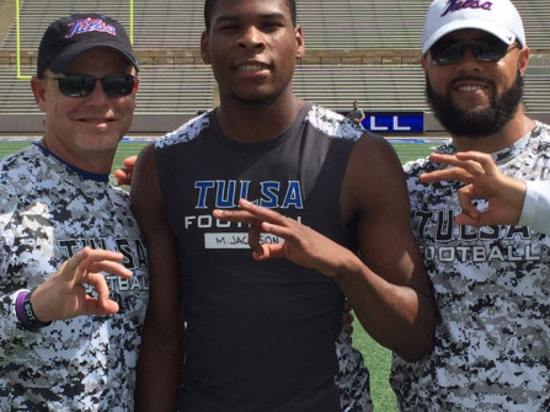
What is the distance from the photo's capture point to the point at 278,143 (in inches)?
89.2

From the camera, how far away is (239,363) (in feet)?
7.29

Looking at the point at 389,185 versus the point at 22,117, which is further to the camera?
the point at 22,117

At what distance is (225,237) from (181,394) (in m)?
0.44

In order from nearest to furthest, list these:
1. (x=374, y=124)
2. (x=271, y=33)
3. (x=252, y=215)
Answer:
1. (x=252, y=215)
2. (x=271, y=33)
3. (x=374, y=124)

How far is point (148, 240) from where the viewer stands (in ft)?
7.71

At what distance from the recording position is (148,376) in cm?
231

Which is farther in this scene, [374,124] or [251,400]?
[374,124]

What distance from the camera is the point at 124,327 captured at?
7.37 feet

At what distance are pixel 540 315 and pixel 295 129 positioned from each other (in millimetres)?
737

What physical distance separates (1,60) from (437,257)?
37.1m

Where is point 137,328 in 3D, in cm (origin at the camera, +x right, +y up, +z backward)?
(-35, -31, -230)

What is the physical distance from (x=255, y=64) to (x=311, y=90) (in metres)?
32.8

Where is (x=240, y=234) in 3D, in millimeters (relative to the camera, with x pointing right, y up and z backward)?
(-83, -68, -2218)

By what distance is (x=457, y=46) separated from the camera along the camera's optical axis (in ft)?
7.40

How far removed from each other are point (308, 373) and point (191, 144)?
0.64 m

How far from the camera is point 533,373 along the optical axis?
2176 mm

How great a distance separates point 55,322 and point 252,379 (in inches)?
19.2

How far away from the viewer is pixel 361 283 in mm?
2025

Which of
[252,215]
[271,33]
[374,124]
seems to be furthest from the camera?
[374,124]

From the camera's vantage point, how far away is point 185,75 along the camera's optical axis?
36057mm

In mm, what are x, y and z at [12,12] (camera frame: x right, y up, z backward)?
(-11523, 8492, -40365)

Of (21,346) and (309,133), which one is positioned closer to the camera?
(21,346)
